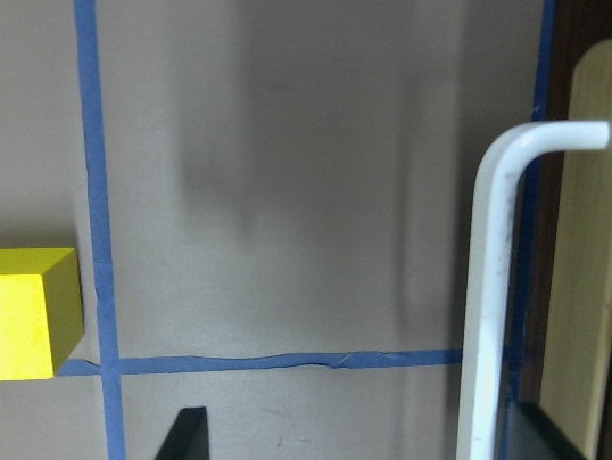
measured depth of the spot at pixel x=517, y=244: 0.311 m.
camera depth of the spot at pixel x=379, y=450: 0.331 m.
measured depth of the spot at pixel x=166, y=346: 0.302 m.
